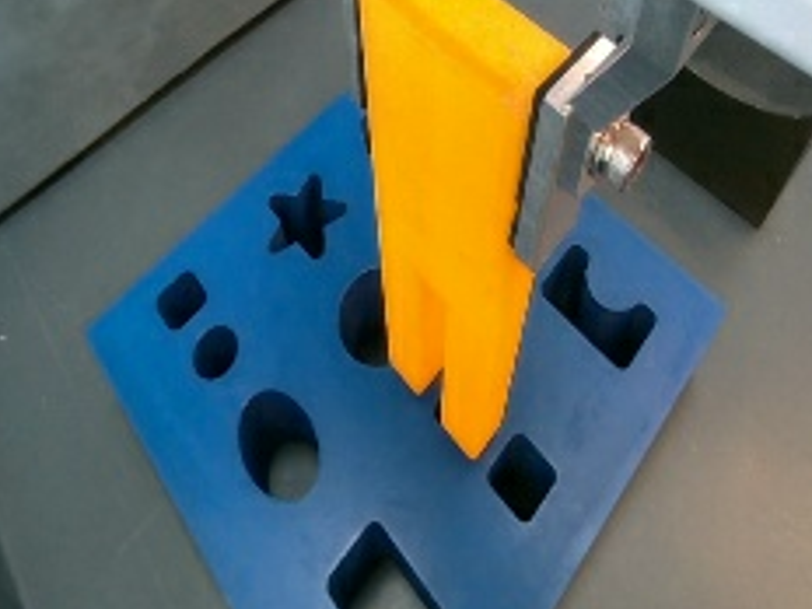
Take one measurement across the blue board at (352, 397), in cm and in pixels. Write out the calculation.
Physical size ~ 23.7 cm
Edges: (148, 277), (594, 539)
Size in the image = sqrt((594 - 148)**2 + (539 - 277)**2) = 517 px
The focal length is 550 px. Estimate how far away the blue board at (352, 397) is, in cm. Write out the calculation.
Distance from the camera = focal length * physical size / size in the image = 550 * 23.7 / 517 = 25.2 cm
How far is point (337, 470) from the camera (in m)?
0.238
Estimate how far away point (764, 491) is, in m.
0.271
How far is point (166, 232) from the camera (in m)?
0.363
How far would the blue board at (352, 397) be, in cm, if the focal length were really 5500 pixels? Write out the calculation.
Distance from the camera = focal length * physical size / size in the image = 5500 * 23.7 / 517 = 252.1 cm
